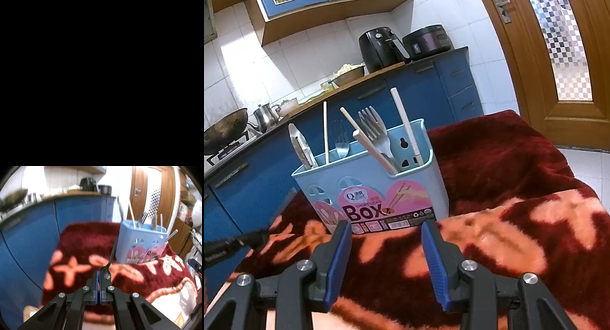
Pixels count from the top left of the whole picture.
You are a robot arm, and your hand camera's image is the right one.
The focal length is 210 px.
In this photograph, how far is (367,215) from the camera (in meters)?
0.260

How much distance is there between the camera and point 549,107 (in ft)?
3.715

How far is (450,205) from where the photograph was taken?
11.44 inches

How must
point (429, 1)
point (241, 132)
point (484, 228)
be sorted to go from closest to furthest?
point (484, 228) → point (241, 132) → point (429, 1)

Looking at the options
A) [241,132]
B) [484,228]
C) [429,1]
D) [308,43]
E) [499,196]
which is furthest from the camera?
[429,1]

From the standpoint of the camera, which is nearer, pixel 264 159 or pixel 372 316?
pixel 372 316

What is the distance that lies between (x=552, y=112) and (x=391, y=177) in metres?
1.377

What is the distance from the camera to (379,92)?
905 mm

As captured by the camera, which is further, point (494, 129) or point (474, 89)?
point (474, 89)

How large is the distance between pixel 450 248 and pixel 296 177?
0.250 metres

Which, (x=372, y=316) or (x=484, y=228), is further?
(x=484, y=228)

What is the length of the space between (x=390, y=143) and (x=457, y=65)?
1232mm

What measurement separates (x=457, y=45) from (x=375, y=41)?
2.058ft

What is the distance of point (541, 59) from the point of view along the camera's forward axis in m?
0.997

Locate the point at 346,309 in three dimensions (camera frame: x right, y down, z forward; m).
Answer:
(-0.056, 0.143, 0.168)

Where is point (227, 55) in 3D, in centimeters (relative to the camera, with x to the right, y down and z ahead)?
(-101.6, -65.6, 77.2)

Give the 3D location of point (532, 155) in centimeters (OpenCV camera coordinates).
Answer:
(18.0, -1.5, 26.7)

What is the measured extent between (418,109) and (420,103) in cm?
3.1

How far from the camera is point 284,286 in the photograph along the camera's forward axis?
5.5 centimetres

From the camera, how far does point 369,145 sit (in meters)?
0.196

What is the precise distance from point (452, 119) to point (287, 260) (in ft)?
3.844

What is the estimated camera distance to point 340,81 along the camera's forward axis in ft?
3.389

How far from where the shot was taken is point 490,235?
0.636 ft
